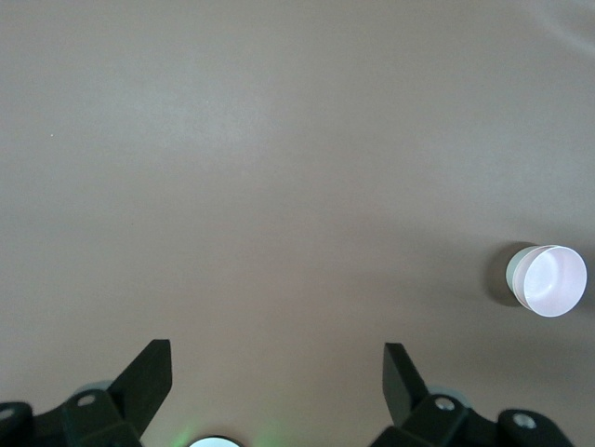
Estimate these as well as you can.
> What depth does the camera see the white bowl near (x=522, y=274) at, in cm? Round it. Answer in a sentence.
The camera sees the white bowl near (x=522, y=274) at a depth of 59 centimetres.
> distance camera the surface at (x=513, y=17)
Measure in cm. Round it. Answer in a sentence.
From the viewpoint of this photo, the surface at (x=513, y=17) is 59 centimetres away.
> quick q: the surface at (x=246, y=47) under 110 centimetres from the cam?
Yes.
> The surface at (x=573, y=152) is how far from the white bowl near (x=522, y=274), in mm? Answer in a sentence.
From the white bowl near (x=522, y=274) to the surface at (x=573, y=152) it is 232 millimetres.
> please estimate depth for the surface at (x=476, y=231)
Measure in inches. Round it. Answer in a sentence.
Seen from the camera, the surface at (x=476, y=231) lies at a depth of 25 inches.
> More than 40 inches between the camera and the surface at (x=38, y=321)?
No.
